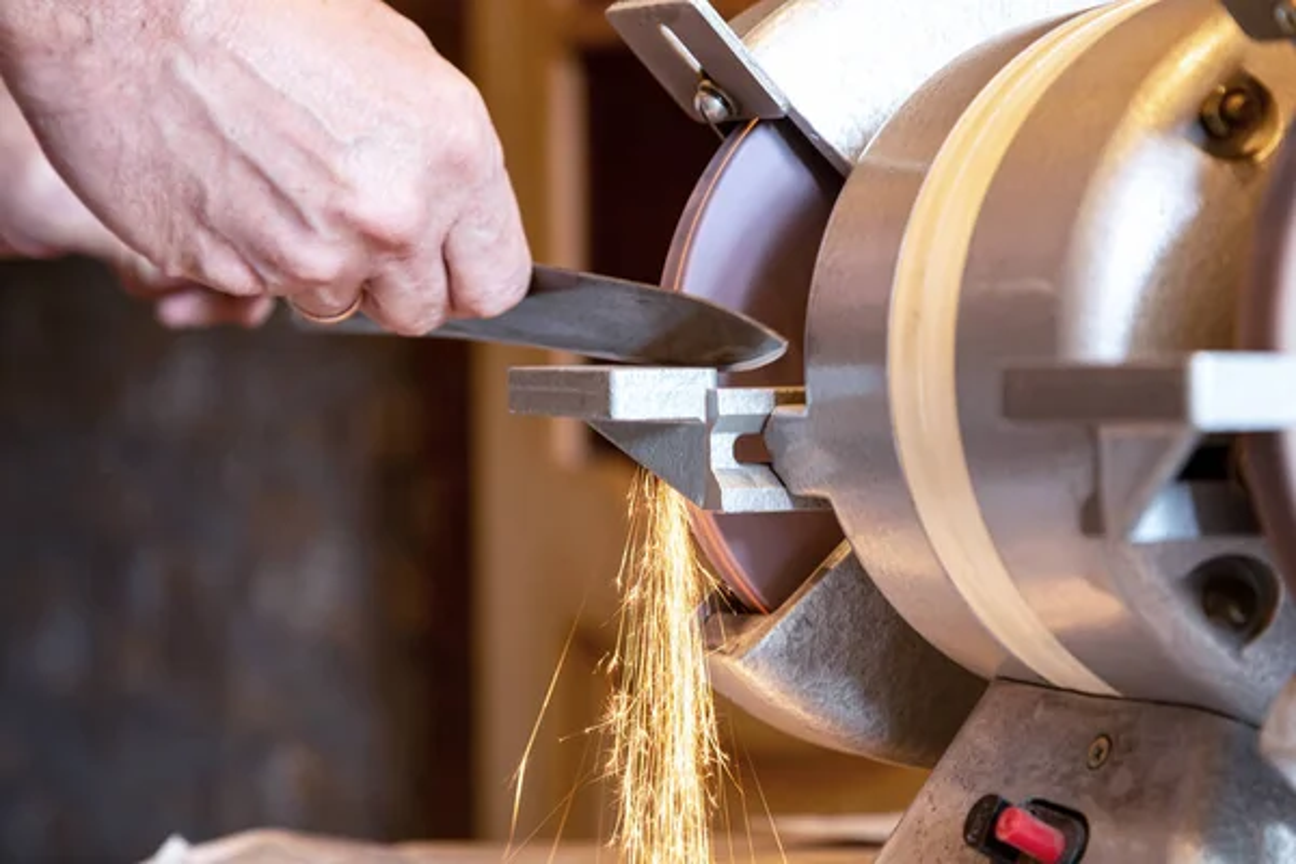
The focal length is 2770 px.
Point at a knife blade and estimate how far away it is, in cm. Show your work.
Position in the image: (610, 322)
Endpoints: (294, 318), (787, 344)
Span in pixels = sqrt((787 - 294)^2 + (344 - 318)^2) = 494 px
Real span ≈ 15.1 cm
Distance from the camera = focal length * real span / span in pixels = 2770 * 15.1 / 494 = 84.7 cm
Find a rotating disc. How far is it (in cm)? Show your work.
Position in the image: (767, 286)
Endpoints: (759, 122), (763, 610)
Span in pixels = sqrt((763 - 759)^2 + (610 - 122)^2) = 488 px
Real span ≈ 14.4 cm
Distance from the camera = focal length * real span / span in pixels = 2770 * 14.4 / 488 = 81.7 cm
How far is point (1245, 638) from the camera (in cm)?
70.0
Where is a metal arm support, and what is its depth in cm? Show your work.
Position in the image: (670, 428)
Endpoints: (513, 370), (826, 504)
Span in pixels = sqrt((826 - 513)^2 + (504 - 370)^2) = 340 px
Real span ≈ 9.6 cm
Distance from the camera = focal length * real span / span in pixels = 2770 * 9.6 / 340 = 78.2 cm
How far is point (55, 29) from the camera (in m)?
0.814
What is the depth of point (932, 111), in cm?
77.6
